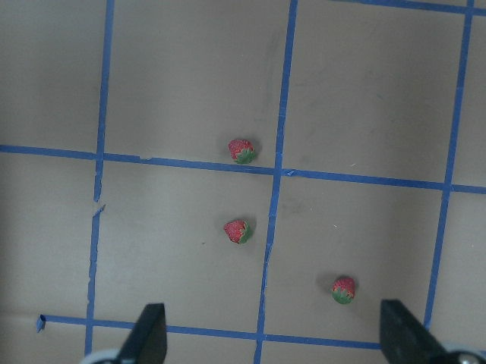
Estimate the distance between the fingertips and the red strawberry at pixel (241,151). Measure in cm. Tell me briefly.
Estimated at 31 cm.
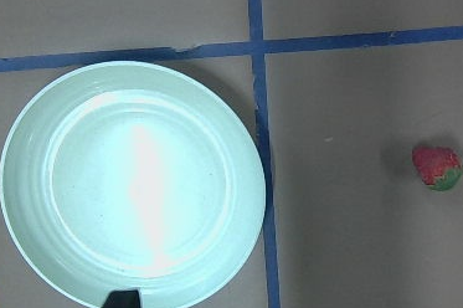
Estimate the distance between the fingertips and the plate at pixel (132,186). Measure in cm. Tell me briefly.
Estimated at 32 cm.
